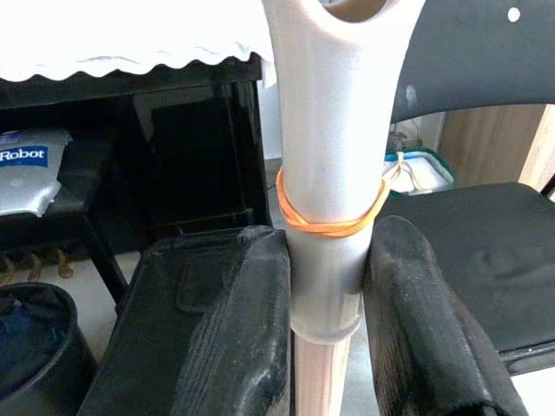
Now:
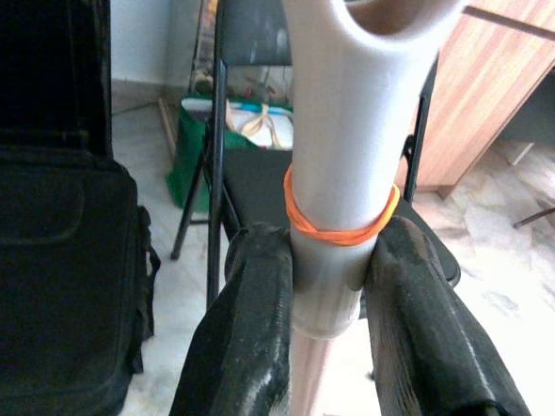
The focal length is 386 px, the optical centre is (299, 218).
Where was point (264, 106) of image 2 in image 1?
[399, 153]
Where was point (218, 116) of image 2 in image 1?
hidden
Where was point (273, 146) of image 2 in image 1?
[415, 190]
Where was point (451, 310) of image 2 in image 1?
on the gripper
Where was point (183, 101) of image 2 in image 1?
hidden
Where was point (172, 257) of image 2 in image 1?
hidden
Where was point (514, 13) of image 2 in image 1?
out of view
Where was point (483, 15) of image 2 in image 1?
out of view
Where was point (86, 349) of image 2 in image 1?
hidden
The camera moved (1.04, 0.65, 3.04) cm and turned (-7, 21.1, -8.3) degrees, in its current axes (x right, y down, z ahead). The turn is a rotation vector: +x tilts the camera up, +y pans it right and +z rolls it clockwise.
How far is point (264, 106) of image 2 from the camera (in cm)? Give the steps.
Same point in image 1: (399, 153)
Lens distortion: small
With the camera's turn undone = (399, 153) rotated by (7, -21.1, 8.3) degrees = (267, 111)
Parallax in y = 111 - 106 = 5 px, too small to triangulate
Depth ≈ 112.4 cm
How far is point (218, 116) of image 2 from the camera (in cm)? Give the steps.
Same point in image 1: hidden, so can't triangulate
Depth ≈ 58.8 cm
